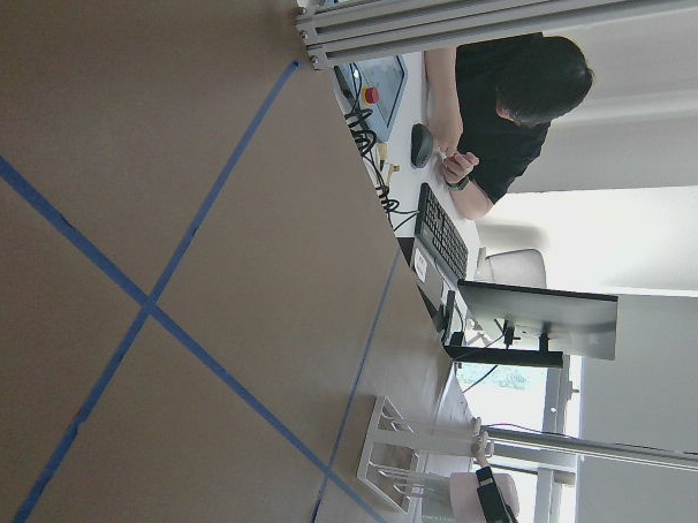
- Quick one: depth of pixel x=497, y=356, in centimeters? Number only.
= 131.6
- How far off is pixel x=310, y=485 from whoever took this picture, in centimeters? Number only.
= 67.3
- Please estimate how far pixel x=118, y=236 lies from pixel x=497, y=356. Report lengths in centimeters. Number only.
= 108.4
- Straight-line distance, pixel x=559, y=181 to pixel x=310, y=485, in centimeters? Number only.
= 206.1
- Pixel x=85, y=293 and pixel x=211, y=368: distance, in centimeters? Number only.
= 15.5
